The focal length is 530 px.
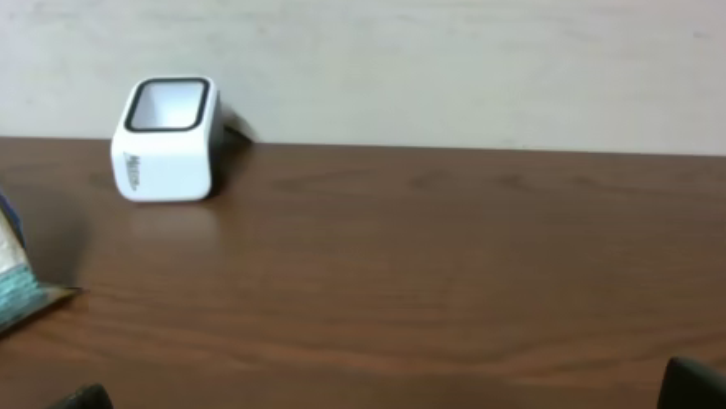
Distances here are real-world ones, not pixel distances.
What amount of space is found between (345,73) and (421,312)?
1.009 feet

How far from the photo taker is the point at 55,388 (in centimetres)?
31.1

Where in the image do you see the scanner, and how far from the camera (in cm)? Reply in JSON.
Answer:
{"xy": [165, 138], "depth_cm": 47.9}

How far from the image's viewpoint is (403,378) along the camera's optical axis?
313mm

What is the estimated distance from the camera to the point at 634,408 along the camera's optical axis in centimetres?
28.9

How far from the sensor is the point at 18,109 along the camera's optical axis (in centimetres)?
63.9

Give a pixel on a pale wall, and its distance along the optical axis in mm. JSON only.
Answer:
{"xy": [510, 32], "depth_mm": 537}

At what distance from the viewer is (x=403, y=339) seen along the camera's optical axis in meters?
0.341

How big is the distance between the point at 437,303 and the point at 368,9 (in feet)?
1.045

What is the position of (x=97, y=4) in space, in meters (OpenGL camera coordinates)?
(-0.278, 0.210, -0.569)

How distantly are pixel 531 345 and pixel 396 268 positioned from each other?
117mm

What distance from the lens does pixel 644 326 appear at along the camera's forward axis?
1.138 feet

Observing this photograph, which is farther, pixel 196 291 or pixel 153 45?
pixel 153 45

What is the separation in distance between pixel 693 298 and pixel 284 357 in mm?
288

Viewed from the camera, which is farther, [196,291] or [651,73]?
[651,73]

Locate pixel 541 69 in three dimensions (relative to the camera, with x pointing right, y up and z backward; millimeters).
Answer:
(184, 138, -551)

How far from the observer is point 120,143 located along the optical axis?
47.8 centimetres

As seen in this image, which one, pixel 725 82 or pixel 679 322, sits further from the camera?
pixel 725 82

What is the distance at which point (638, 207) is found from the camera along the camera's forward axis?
1.583 ft
